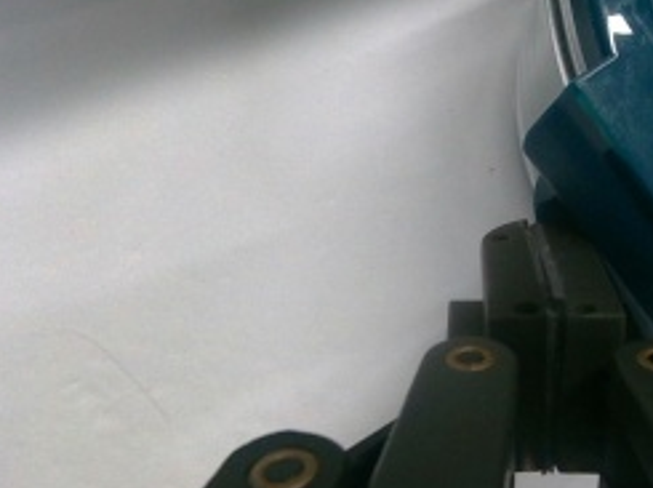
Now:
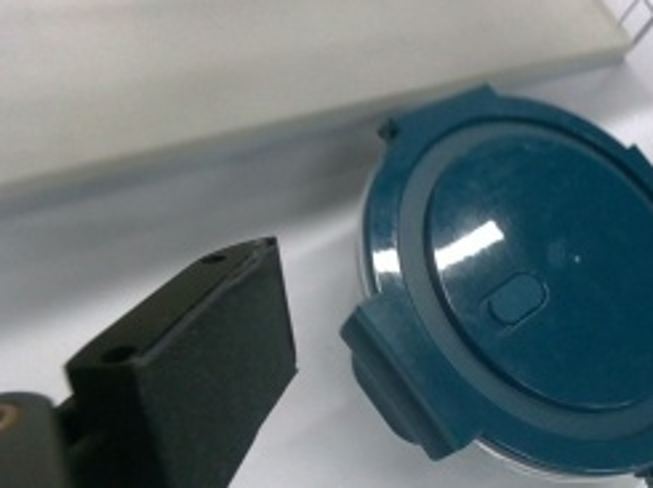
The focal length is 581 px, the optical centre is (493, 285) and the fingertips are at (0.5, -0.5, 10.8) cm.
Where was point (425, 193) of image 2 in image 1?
out of view
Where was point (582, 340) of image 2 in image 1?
out of view
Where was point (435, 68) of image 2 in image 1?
out of view
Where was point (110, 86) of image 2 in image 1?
out of view
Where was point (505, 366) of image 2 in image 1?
out of view
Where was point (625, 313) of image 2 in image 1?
out of view
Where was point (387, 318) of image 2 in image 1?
[632, 109]
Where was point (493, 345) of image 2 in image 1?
out of view
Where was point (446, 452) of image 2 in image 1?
out of view
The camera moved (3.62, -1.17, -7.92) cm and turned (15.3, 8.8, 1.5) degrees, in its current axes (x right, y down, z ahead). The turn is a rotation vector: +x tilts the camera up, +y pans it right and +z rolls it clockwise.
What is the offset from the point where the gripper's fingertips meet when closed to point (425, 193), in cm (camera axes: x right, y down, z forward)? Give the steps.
In image 1: out of view, so can't triangulate
Depth by eye ≈ 19.1 cm
Right of the camera = (x − centre x) × depth ÷ focal length = (425 − 493) × 19.1 ÷ 581 = -2.2 cm
Down from the camera = (y − centre y) × depth ÷ focal length = (193 − 285) × 19.1 ÷ 581 = -3.0 cm
Offset = (right, down, depth) − fingertips = (-2.2, -3.0, 19.1) − (0.5, -0.5, 10.8) = (-2.7, -2.5, 8.3) cm
Is that point where the fingertips would close? no
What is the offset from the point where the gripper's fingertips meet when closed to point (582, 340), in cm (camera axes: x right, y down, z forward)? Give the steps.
In image 1: out of view, so can't triangulate
Depth by eye ≈ 19.2 cm
Right of the camera = (x − centre x) × depth ÷ focal length = (582 − 493) × 19.2 ÷ 581 = 2.9 cm
Down from the camera = (y − centre y) × depth ÷ focal length = (340 − 285) × 19.2 ÷ 581 = 1.8 cm
Offset = (right, down, depth) − fingertips = (2.9, 1.8, 19.2) − (0.5, -0.5, 10.8) = (2.4, 2.3, 8.4) cm
Is that point where the fingertips would close? no
